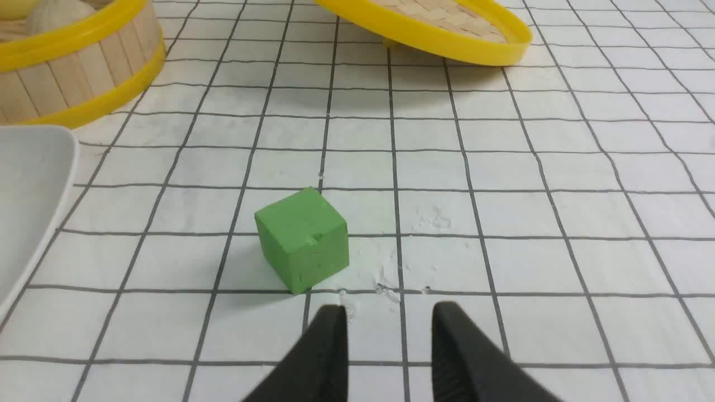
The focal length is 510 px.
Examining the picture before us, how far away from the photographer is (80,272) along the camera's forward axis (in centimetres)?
27.0

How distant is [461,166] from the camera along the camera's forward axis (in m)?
0.34

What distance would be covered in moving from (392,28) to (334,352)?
0.28 metres

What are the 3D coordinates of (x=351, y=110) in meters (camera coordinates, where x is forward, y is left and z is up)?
(0.387, 0.013, 0.077)

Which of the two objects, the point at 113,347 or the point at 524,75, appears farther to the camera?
the point at 524,75

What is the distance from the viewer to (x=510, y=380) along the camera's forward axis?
0.08 meters

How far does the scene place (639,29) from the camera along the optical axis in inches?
19.38

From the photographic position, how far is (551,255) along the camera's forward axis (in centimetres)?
28.2

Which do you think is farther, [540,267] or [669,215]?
[669,215]

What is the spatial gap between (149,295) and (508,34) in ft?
1.21

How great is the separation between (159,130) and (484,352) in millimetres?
332

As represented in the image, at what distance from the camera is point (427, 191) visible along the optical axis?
0.32 metres

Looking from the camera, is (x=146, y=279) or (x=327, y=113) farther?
(x=327, y=113)

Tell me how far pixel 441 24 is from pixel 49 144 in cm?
32.2

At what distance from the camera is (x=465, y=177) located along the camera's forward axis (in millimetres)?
330

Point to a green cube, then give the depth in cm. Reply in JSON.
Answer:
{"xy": [302, 239], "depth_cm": 24.1}

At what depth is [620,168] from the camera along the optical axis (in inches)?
13.29

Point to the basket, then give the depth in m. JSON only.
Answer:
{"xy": [78, 67], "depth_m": 0.345}

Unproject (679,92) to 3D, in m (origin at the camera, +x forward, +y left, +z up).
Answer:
(0.408, -0.250, 0.095)
